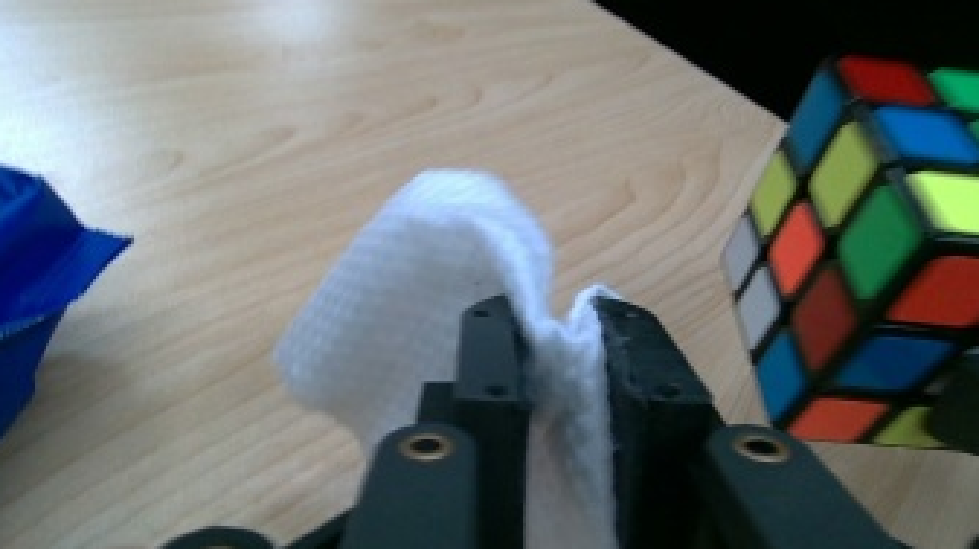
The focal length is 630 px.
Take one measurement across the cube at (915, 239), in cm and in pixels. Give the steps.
True size: about 7.5 cm
Opposite edges: (915, 68), (915, 445)
Size in the image = 445 - 68 = 377 px
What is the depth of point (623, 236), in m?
0.29
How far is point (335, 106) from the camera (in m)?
0.30
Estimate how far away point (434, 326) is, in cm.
10.6
